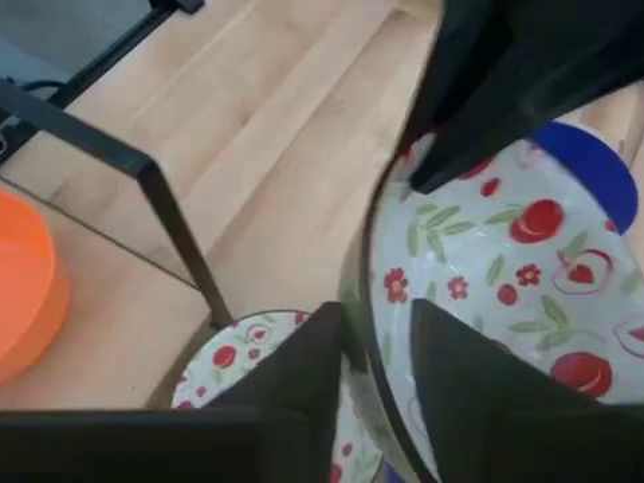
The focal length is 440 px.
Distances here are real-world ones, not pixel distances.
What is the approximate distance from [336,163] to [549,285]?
0.842 feet

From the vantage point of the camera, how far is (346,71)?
44.9cm

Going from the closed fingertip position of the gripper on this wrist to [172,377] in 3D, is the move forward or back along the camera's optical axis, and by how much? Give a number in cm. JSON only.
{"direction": "forward", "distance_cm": 16.0}

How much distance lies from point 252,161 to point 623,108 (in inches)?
15.46

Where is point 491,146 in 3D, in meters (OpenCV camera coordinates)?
(0.048, -0.026, 0.119)

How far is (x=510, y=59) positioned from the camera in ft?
0.372

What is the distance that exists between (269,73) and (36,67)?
0.222m

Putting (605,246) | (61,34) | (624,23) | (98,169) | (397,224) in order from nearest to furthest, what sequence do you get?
(624,23) → (397,224) → (605,246) → (98,169) → (61,34)

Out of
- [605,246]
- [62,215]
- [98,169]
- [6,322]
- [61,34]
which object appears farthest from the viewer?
[61,34]

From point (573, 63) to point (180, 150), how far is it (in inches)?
13.58

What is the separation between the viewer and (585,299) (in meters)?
0.160

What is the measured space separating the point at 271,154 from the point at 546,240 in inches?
10.89

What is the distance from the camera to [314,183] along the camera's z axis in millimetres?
381

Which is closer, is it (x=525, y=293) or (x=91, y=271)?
(x=525, y=293)

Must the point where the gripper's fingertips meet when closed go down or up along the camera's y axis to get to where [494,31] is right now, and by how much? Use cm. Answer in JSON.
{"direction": "up", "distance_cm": 7.5}

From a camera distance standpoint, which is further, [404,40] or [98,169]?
[404,40]

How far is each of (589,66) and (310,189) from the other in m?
0.284

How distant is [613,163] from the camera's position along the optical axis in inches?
14.00

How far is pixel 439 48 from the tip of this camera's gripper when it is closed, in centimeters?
7.8

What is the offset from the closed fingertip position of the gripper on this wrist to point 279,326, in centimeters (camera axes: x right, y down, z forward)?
(-4.0, 3.3, 15.9)

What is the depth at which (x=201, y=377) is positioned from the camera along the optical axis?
0.851ft

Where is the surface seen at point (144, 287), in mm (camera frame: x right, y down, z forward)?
(-113, 30, 282)

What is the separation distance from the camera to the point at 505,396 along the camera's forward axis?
0.199 ft

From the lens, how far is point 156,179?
16.2 centimetres

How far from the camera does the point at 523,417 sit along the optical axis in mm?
55

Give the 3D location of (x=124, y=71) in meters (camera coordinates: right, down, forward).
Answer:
(-0.194, -0.167, 0.432)

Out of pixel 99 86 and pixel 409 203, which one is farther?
pixel 99 86
